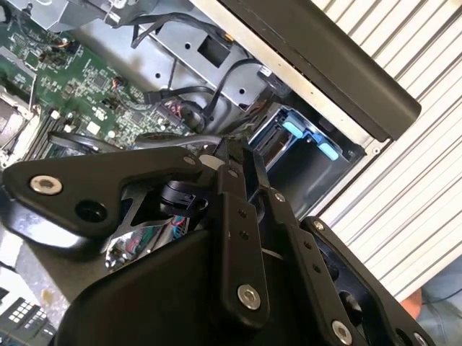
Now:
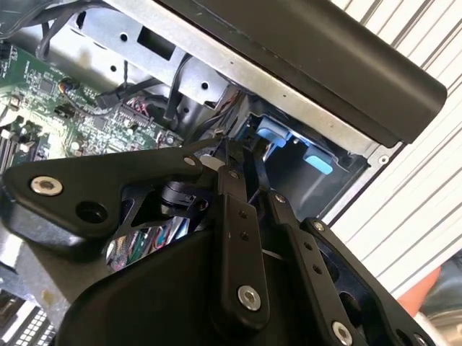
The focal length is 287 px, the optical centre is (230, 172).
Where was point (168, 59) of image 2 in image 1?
[218, 67]
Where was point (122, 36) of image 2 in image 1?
[186, 45]
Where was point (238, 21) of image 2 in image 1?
[288, 38]
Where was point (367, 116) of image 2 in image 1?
[367, 115]
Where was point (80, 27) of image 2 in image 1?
[156, 34]
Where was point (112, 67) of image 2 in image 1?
[157, 74]
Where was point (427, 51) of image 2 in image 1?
hidden
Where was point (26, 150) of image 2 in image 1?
[68, 131]
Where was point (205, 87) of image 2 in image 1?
[242, 92]
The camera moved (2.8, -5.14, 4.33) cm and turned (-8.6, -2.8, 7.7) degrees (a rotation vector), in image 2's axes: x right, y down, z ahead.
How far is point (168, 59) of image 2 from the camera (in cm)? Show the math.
Same point in image 1: (218, 67)
Lens distortion: small
Without the rotation = (218, 67) rotated by (8.6, 2.8, -7.7) degrees = (214, 17)
Parallax in x = 214 - 168 = 46 px
Pixels from centre = 214 - 230 = -16 px
Depth = (focal length * move right - pixels from centre * move ahead) / parallax = (287 * 2.8 - (-16) * 4.33) / 46 = (803.6 - (-69.28)) / 46 = 872.88 / 46 = 19.0 cm
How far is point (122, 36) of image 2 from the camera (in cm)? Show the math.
Same point in image 1: (186, 45)
Lens distortion: small
Without the rotation = (186, 45) rotated by (8.6, 2.8, -7.7) degrees = (176, -2)
Parallax in x = 176 - 122 = 54 px
Pixels from centre = 176 - 230 = -54 px
Depth = (focal length * move right - pixels from centre * move ahead) / parallax = (287 * 2.8 - (-54) * 4.33) / 54 = (803.6 - (-233.82)) / 54 = 1037.42 / 54 = 19.2 cm
